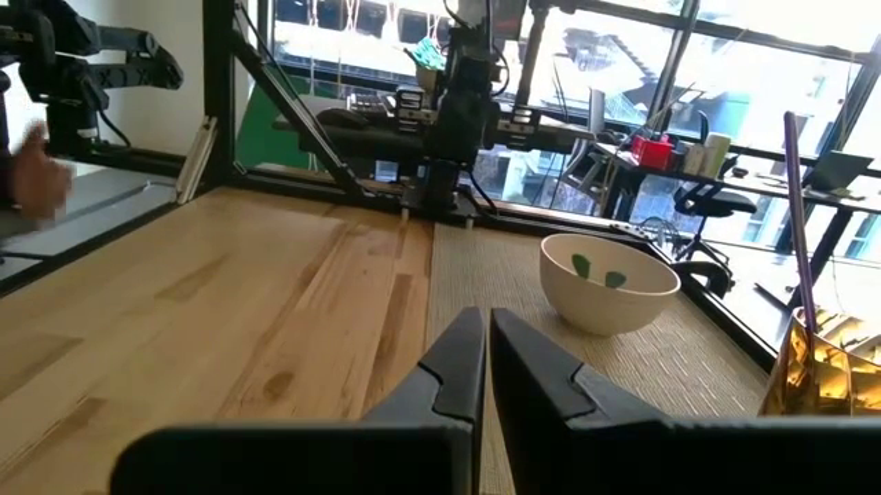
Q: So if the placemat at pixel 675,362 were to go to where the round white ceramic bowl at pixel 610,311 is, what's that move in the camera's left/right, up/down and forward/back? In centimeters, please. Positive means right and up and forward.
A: (-7.8, +5.7, -2.6)
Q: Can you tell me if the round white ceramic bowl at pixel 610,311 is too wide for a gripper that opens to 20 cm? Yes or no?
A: no
